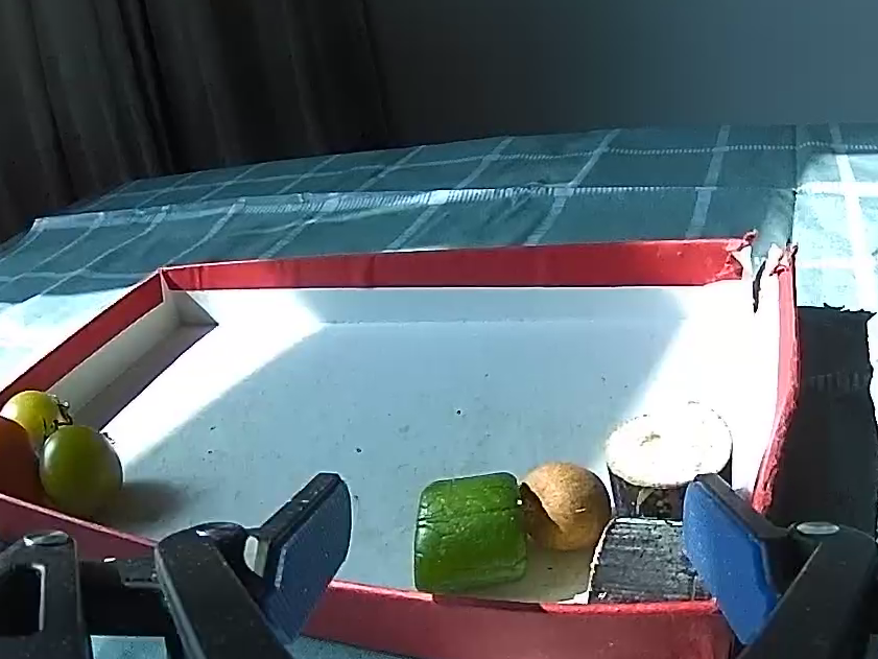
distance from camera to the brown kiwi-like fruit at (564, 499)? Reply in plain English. Measured from the camera, the brown kiwi-like fruit at (564, 499) is 208 millimetres away.
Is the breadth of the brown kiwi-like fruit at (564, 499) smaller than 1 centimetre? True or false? false
